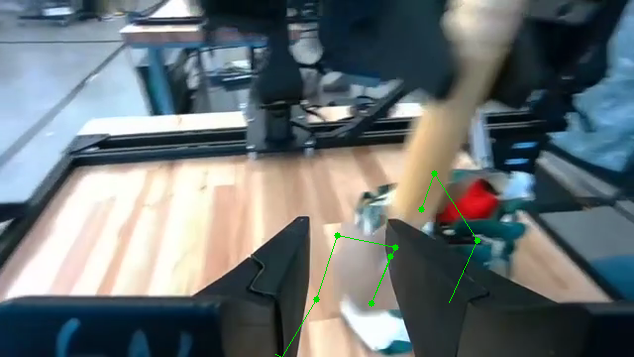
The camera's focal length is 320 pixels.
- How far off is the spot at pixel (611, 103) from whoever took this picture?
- 2.03 m.
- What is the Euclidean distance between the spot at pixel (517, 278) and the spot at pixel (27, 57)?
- 5.46 m.
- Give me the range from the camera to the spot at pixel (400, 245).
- 0.09 m.
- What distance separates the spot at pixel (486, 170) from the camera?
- 0.36 m.
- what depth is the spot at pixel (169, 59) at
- 2.01 m.
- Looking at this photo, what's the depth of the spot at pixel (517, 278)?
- 0.41 m.
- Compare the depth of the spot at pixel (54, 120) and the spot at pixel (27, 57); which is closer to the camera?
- The spot at pixel (54, 120).
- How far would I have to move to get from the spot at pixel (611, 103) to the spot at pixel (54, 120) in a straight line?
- 4.15 m.
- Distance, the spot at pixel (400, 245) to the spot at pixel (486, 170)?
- 0.32 m.
